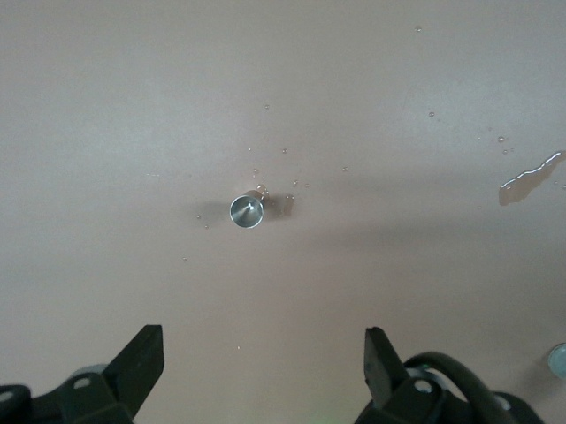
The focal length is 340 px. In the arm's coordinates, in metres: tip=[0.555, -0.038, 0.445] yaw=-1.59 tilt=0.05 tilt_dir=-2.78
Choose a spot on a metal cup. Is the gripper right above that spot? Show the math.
Metal cup: at (246, 208)
Going straight down, the gripper lands at: (275, 216)
Error right in the image ≈ -0.047 m
Error up in the image ≈ 0.021 m
Image right, in the arm's axes = (cos(yaw), sin(yaw)) = (cos(-1.59), sin(-1.59)) = (-0.019, -1.000)
Image up, in the arm's axes = (-sin(yaw), cos(yaw)) = (1.000, -0.019)
Move = error right × image right + error up × image up = -0.047 × (-0.019, -1.000) + 0.021 × (1.000, -0.019) = (0.022, 0.047) m
Goal = tip + move = (0.555, -0.038) + (0.022, 0.047) = (0.577, 0.009) m
Length of the move = √(0.022² + 0.047²) = 0.052 m
Lined up (within 0.02 m)? 0.052 ≥ 0.02, so no
